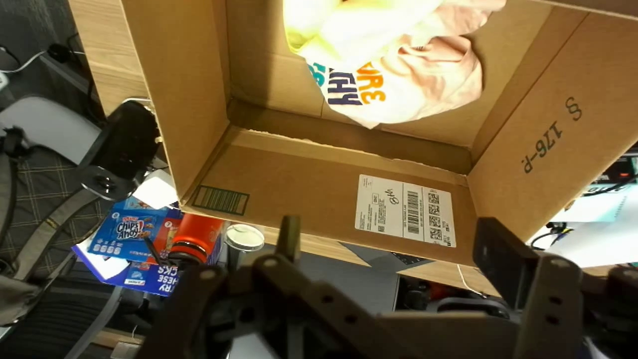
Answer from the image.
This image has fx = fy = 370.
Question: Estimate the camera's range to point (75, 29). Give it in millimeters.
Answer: It's about 1522 millimeters away.

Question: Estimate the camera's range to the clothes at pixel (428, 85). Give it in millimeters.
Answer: It's about 549 millimeters away.

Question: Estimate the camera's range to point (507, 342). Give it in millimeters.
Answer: It's about 87 millimeters away.

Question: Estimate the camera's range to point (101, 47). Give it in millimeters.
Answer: It's about 656 millimeters away.

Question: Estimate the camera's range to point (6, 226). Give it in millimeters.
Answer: It's about 1216 millimeters away.

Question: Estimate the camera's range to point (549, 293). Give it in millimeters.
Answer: It's about 96 millimeters away.

